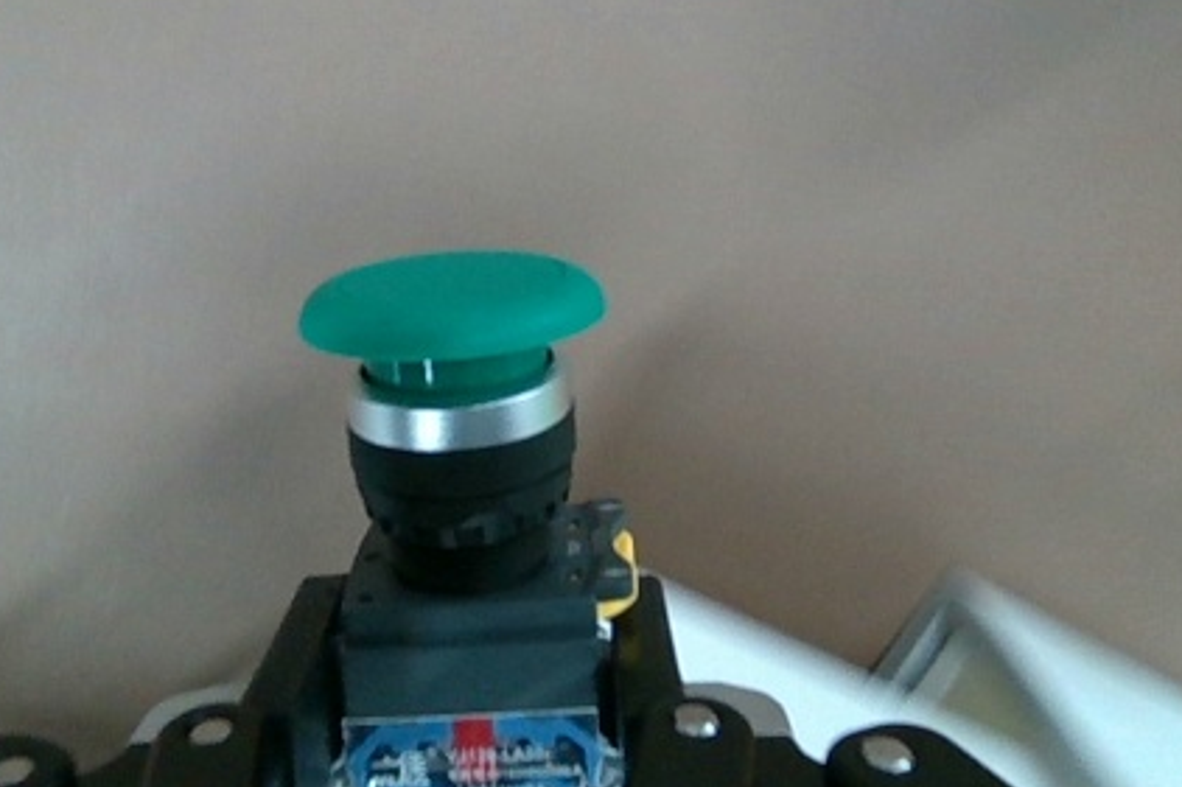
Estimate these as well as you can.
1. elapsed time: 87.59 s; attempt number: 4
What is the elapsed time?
87.59 s
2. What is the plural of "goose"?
The plural of "goose" is "geese".
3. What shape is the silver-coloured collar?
A round ring
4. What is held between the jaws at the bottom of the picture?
A push button switch
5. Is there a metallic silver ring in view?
Yes, there is.
